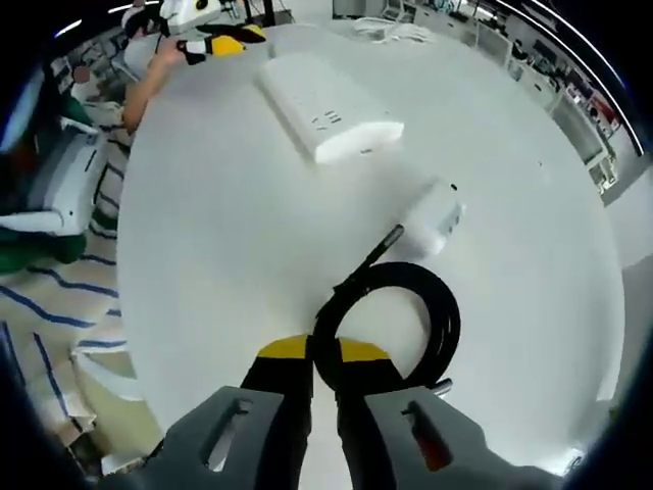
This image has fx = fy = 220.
Which has more distance from the camera: the spot at pixel (185, 229) or the spot at pixel (244, 77)?
The spot at pixel (244, 77).
which is deeper the spot at pixel (260, 170) or the spot at pixel (257, 343)
The spot at pixel (260, 170).
Is the camera closer to the spot at pixel (160, 343) than to the spot at pixel (176, 199)?
Yes.
What depth does the camera see the spot at pixel (335, 193) at? Spell it out.
Eighteen centimetres.
